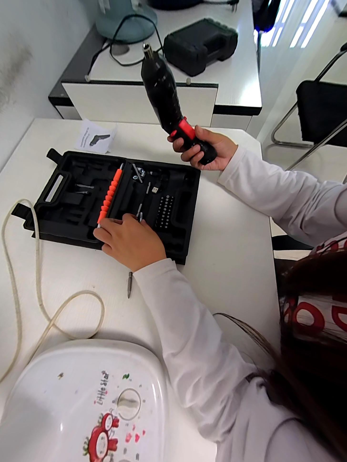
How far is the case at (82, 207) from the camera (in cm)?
33.3
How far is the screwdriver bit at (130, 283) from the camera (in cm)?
29.0
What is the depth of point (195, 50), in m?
0.491
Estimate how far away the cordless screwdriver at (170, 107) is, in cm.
24.6
